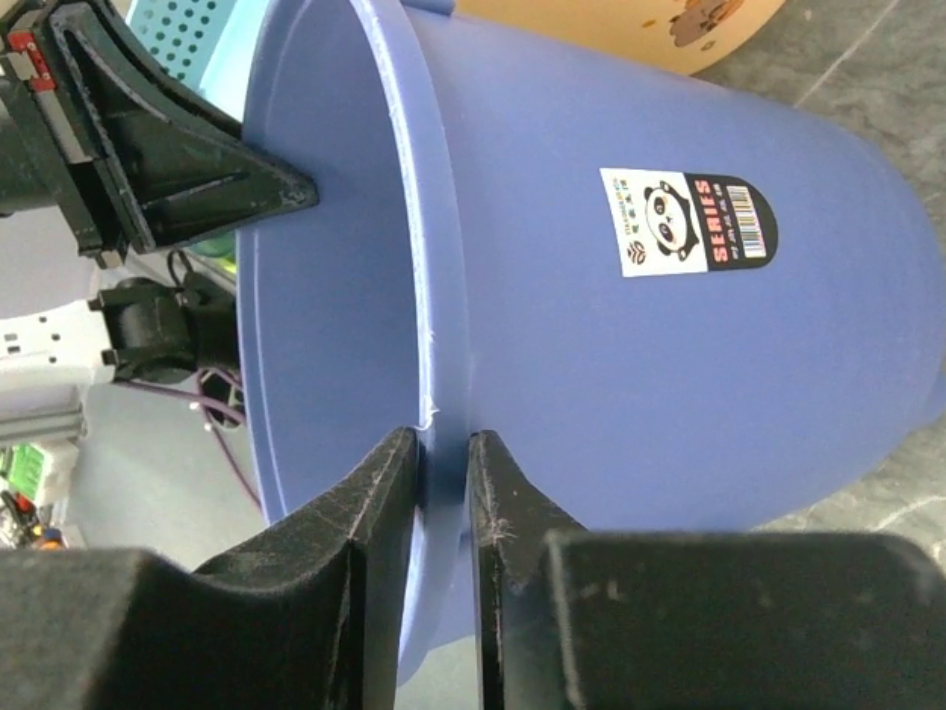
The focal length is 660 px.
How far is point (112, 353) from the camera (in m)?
0.542
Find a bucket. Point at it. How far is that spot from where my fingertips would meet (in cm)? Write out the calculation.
Where the fingertips would meet: pixel (443, 443), depth ~ 14.9 cm
Bucket: pixel (606, 265), depth ~ 16.9 cm
Ahead = object depth - fingertip depth = 16.9 - 14.9 = 2.0 cm
Right of the fingertips ~ 4.1 cm
Down from the fingertips ~ -4.3 cm
Straight-line distance = sqrt(ahead**2 + right**2 + down**2) = sqrt(2.0**2 + 4.1**2 + (-4.3)**2) = 6.3 cm
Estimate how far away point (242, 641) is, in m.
0.046
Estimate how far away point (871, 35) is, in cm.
37.0
